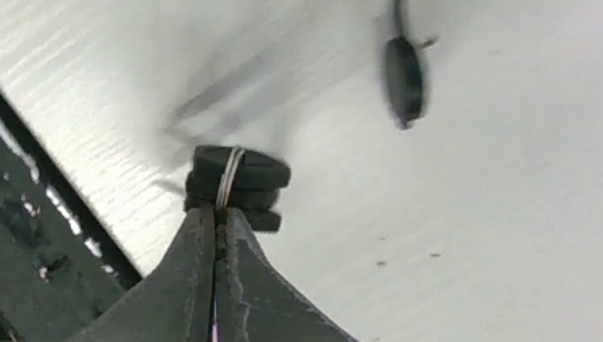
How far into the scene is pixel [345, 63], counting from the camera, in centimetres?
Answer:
Looks like 20.4 cm.
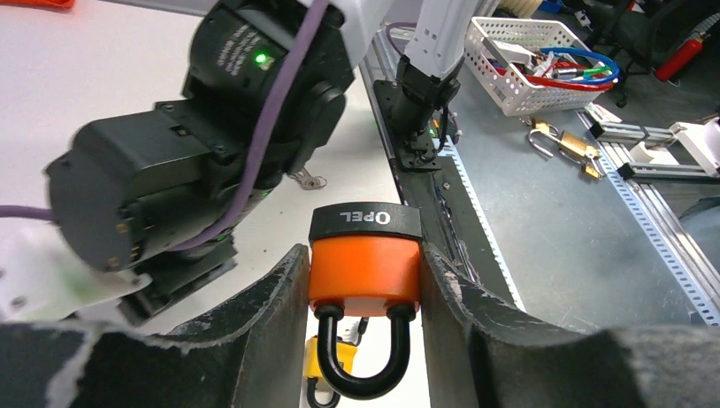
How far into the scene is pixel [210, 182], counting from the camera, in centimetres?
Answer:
Looks like 20.3 cm.
